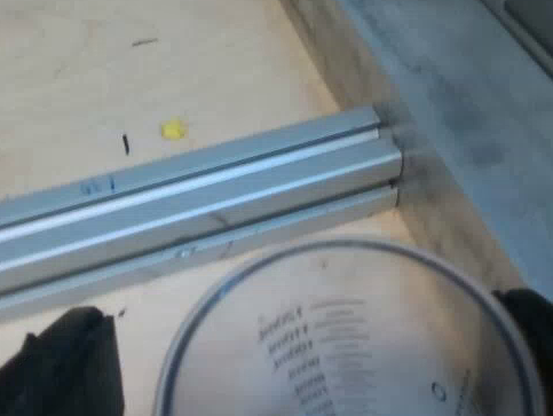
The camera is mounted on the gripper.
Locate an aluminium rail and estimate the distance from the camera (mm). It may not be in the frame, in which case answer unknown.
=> (156, 213), 231mm
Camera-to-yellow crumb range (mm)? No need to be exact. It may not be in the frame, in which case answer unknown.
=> 297mm
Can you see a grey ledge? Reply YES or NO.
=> YES
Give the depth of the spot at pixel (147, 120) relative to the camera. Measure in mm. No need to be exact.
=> 301mm
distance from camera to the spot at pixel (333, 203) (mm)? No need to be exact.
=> 254mm
